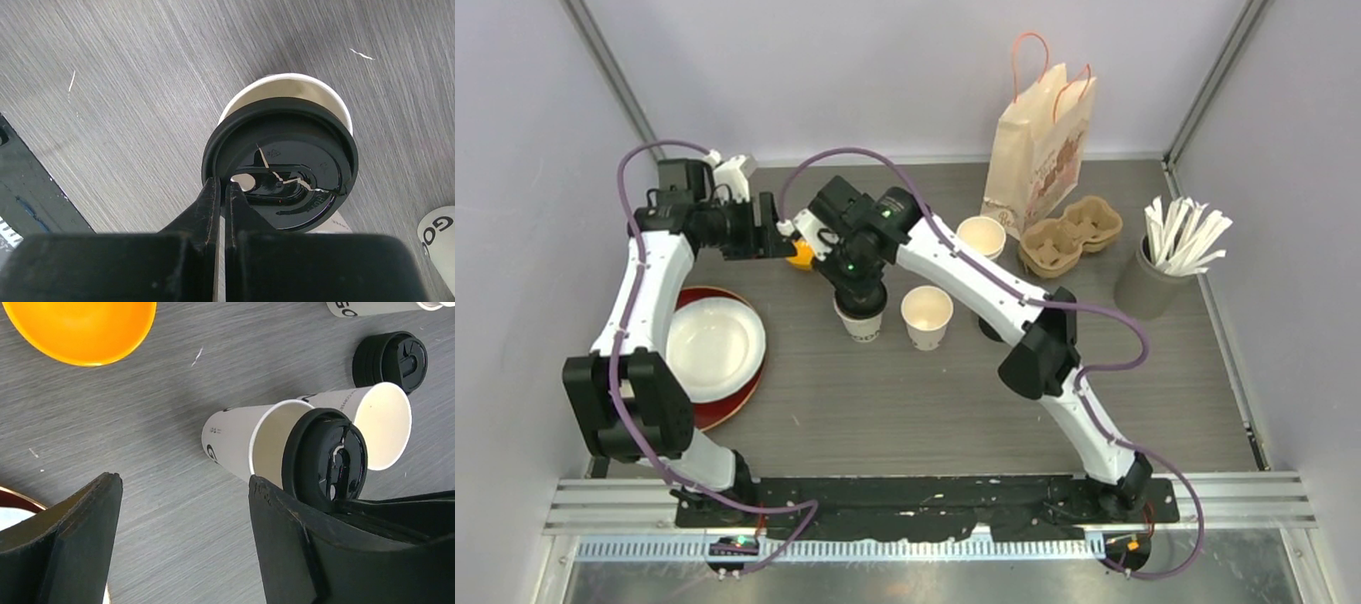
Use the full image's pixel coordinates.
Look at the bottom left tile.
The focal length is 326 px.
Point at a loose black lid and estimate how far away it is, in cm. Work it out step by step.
Position in the image: (390, 362)
Edge pixels: (354, 355), (427, 365)
Size in the image = sqrt((427 - 354)^2 + (365 - 355)^2) = 74 px
Actual size: about 9.5 cm
Depth = focal length * actual size / size in the image = 326 * 9.5 / 74 = 41.9 cm
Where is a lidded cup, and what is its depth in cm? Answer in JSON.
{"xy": [235, 442], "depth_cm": 27.8}
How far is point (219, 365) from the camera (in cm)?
35.7
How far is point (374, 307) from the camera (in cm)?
36.2
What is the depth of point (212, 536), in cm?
38.3
